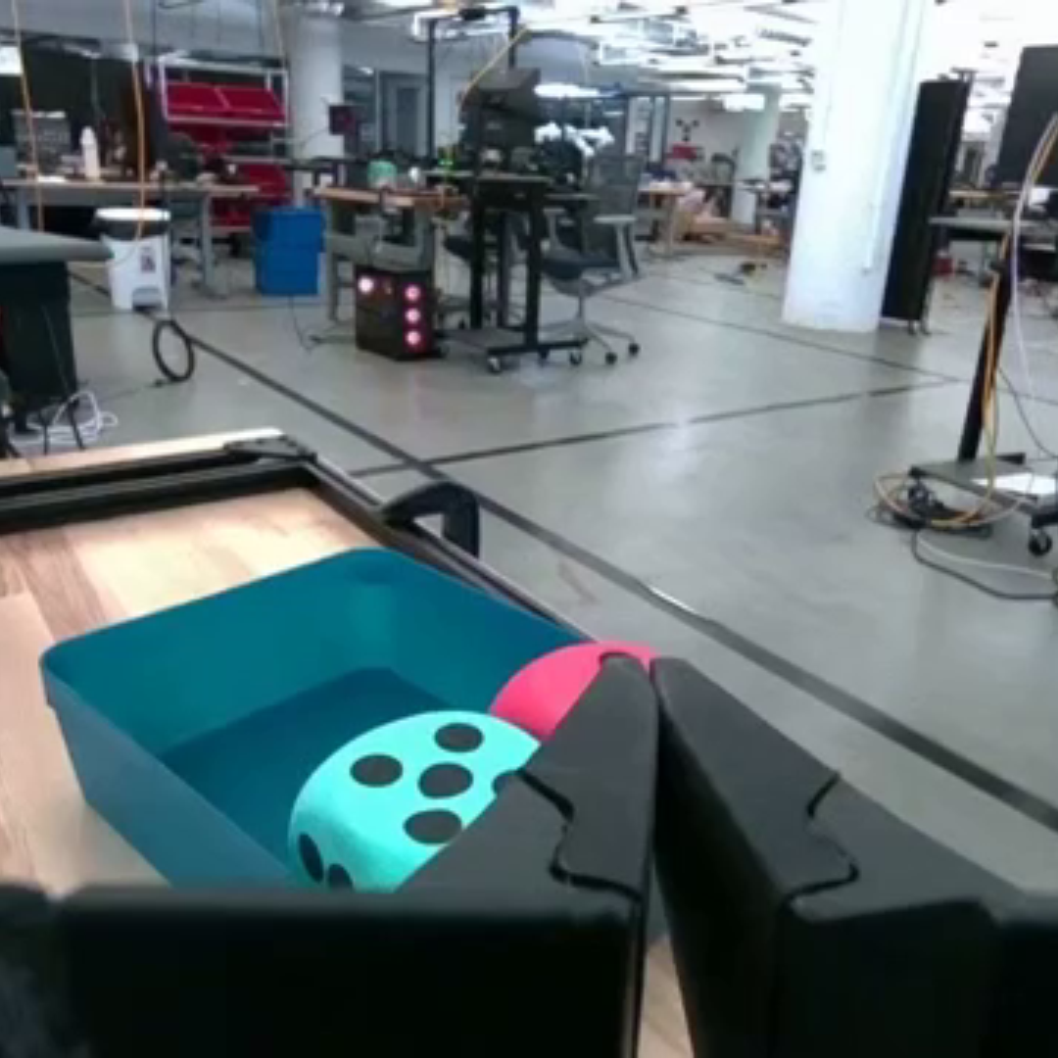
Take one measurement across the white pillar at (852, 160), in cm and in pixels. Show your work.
Physical size ≈ 55.1 cm
Opposite edges: (807, 153), (902, 169)
Size in pixels = √((902 − 807)² + (169 − 153)²) = 96 px
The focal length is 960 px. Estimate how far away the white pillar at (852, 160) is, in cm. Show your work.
Distance = focal length × physical size / size in pixels = 960 × 55.1 / 96 = 551.0 cm
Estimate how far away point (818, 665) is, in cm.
227.1
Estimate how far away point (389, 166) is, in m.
5.22
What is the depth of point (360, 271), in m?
4.93
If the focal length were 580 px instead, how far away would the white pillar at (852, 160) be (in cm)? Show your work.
Distance = focal length × physical size / size in pixels = 580 × 55.1 / 96 = 332.9 cm
